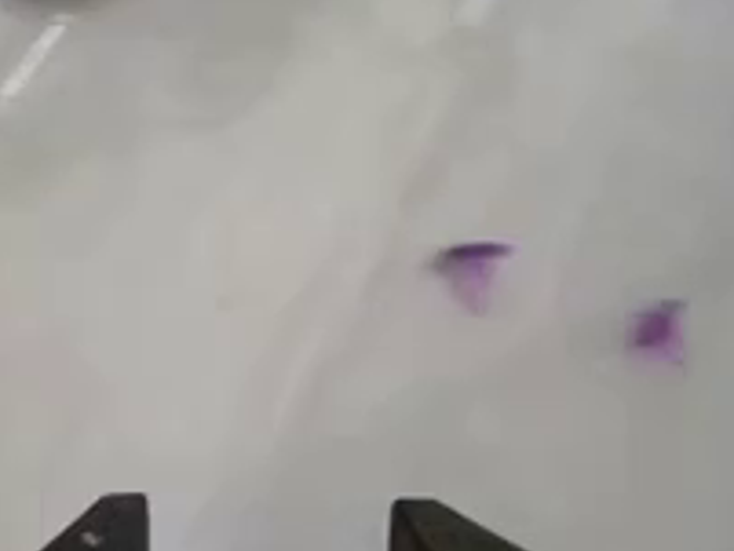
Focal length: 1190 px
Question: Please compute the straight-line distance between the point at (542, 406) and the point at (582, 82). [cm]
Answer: 13.9 centimetres

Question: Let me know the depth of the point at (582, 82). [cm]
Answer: 48.3 centimetres

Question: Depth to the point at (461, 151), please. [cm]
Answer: 43.8 centimetres

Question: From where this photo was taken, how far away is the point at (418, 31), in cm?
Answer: 44.9 centimetres

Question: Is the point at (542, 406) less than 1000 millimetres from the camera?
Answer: yes

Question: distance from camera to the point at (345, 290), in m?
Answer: 0.391 metres

